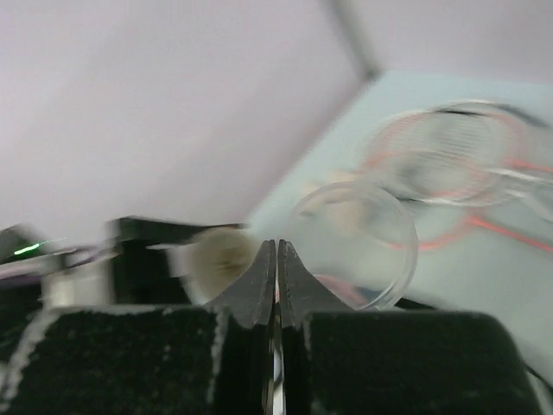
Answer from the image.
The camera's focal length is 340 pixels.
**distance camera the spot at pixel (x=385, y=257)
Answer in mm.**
510 millimeters.

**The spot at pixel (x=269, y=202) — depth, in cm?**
76.5 centimeters.

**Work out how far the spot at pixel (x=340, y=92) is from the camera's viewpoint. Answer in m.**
0.830 meters.

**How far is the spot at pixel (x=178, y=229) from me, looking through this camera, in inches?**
12.4 inches.

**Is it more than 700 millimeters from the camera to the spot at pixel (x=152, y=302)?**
No.

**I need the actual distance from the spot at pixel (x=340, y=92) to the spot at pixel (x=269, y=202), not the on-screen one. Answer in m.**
0.336 meters.

